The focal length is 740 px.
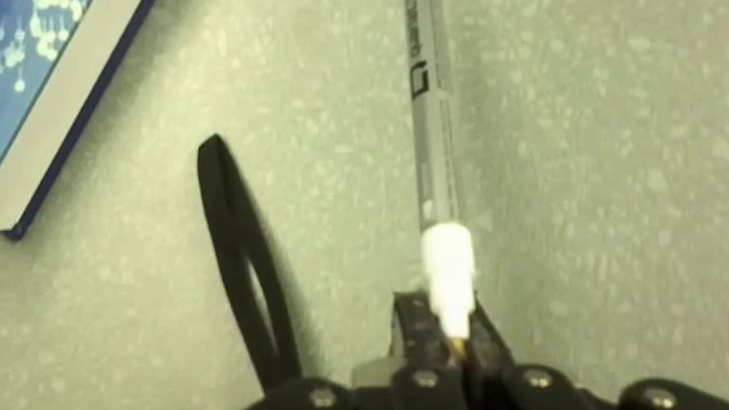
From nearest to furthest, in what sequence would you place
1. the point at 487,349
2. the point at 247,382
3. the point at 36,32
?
1. the point at 487,349
2. the point at 36,32
3. the point at 247,382

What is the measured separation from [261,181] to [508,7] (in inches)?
4.04

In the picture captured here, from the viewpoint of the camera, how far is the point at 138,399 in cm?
25.9

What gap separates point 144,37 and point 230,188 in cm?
6.6

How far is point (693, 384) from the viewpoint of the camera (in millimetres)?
247

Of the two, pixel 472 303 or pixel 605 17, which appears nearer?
pixel 472 303

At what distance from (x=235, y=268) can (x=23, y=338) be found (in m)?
0.09

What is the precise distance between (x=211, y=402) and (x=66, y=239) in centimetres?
8.1

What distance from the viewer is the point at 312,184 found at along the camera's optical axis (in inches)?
10.25

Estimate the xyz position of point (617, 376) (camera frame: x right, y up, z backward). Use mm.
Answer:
(83, -57, -248)

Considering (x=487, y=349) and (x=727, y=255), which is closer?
(x=487, y=349)

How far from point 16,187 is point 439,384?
0.19 m

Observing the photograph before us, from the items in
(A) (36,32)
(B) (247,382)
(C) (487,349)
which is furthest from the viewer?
(B) (247,382)

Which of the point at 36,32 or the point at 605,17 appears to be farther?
the point at 605,17

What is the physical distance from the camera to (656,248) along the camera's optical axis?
0.25 metres

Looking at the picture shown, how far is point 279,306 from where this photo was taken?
24.9 centimetres

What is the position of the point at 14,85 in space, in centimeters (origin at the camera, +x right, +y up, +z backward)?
(-11.4, 3.9, -23.5)

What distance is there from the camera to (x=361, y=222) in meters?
0.26

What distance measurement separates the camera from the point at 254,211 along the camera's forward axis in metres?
0.26

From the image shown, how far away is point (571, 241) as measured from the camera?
9.94 inches

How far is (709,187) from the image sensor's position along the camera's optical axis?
25.1cm

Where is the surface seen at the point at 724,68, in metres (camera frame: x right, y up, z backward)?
(0.115, 0.043, -0.253)

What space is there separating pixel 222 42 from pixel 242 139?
0.117 ft
